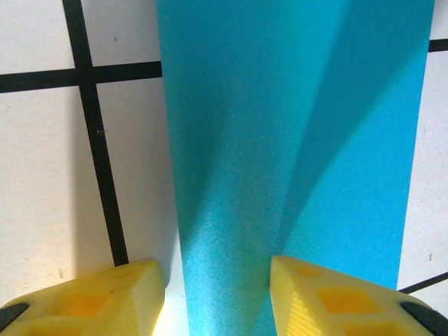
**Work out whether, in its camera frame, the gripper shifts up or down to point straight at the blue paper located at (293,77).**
Up

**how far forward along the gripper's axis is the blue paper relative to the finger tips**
0.019 m

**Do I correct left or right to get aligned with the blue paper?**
Right

